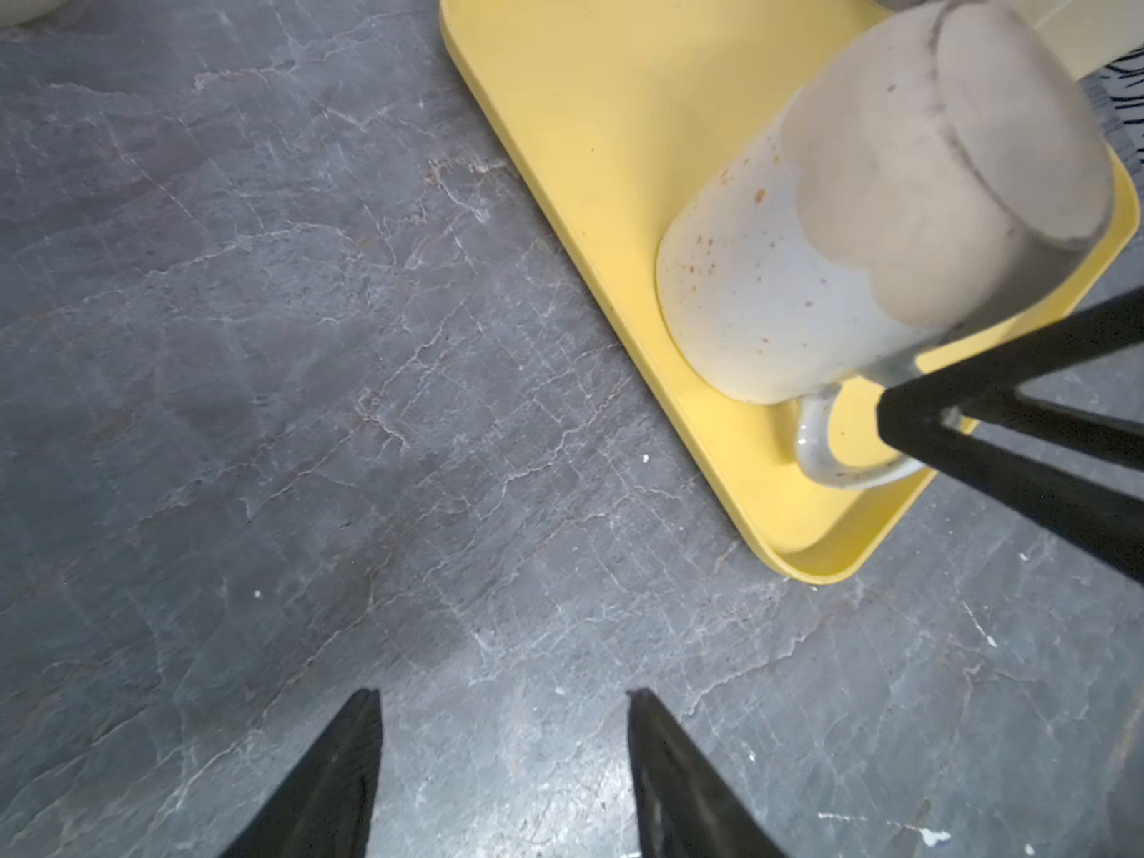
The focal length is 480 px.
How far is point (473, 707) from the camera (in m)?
0.15
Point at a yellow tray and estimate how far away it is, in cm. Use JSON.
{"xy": [621, 94], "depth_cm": 20.8}
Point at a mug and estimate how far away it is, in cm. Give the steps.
Location: (912, 206)
Endpoints: (776, 119), (994, 323)
Span in pixels = √((994 − 776)² + (323 − 119)²) = 299 px
Actual span ≈ 8.0 cm
Depth = focal length × actual span / span in pixels = 480 × 8.0 / 299 = 12.8 cm
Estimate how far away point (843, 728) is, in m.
0.19
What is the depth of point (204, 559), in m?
0.14
